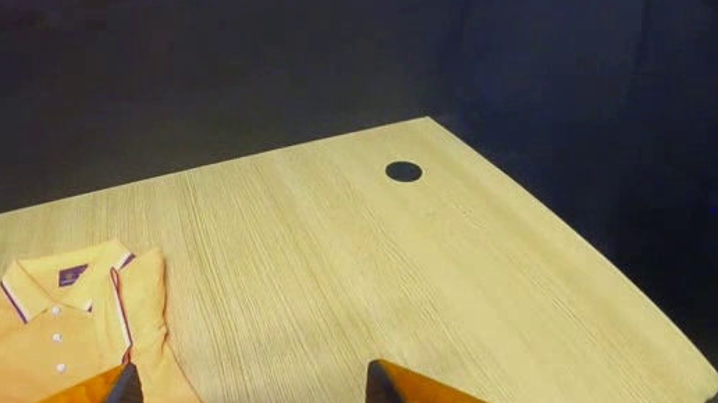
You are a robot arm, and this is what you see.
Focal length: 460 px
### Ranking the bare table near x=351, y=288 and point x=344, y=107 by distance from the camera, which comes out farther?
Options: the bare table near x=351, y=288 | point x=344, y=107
point x=344, y=107

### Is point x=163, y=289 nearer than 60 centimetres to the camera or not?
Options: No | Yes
Yes

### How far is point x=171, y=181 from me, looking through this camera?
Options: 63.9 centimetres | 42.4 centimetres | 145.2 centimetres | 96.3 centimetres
63.9 centimetres

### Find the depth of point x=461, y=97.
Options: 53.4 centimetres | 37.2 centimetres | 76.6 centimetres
76.6 centimetres

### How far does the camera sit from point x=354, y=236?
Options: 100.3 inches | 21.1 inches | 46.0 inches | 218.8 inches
21.1 inches

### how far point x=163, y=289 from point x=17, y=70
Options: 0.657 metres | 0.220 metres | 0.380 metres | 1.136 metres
0.380 metres

